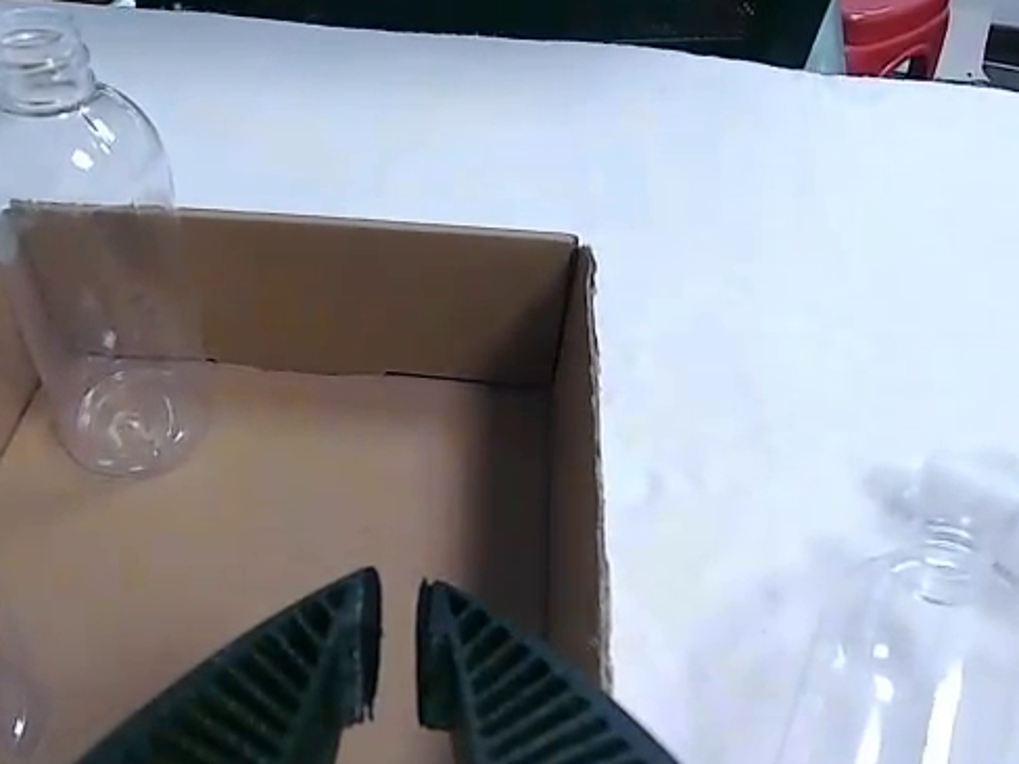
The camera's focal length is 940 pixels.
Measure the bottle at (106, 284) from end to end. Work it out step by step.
Real span: about 11.6 cm
Edges: (11, 12), (170, 467)
Span in pixels = sqrt((170 - 11)^2 + (467 - 12)^2) = 482 px
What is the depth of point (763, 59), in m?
0.61
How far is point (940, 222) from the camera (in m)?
0.36
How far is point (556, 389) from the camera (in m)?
0.27
